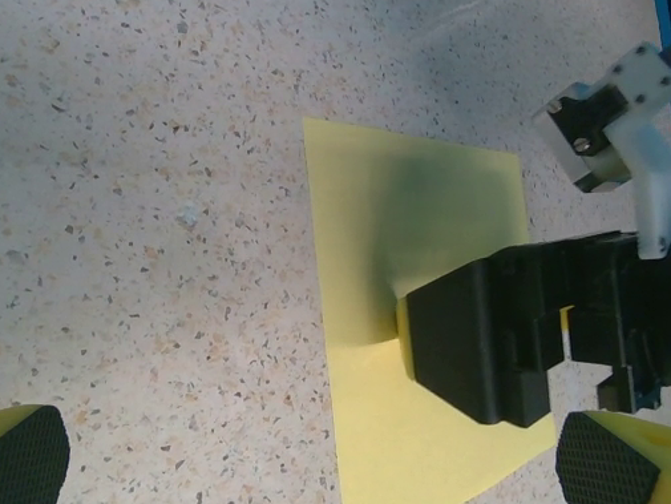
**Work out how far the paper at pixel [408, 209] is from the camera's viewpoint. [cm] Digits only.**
26

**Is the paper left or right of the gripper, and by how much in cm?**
right by 5

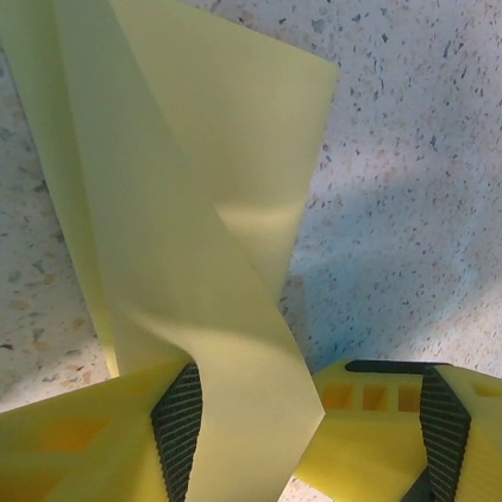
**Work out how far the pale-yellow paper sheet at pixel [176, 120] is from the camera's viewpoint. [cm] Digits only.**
10

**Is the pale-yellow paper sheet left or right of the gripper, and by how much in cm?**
left by 3

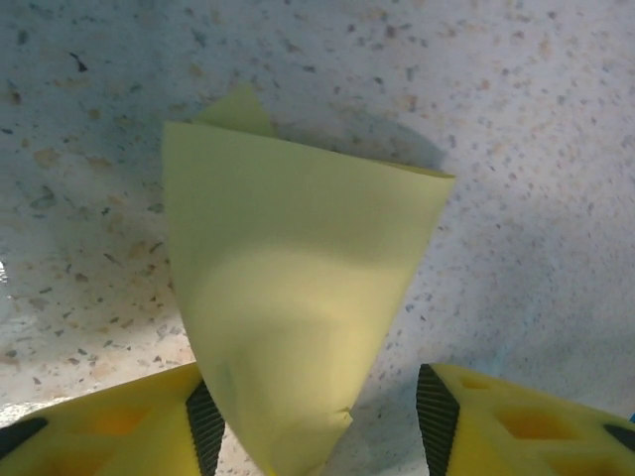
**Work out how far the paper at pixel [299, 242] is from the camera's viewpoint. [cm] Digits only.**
10

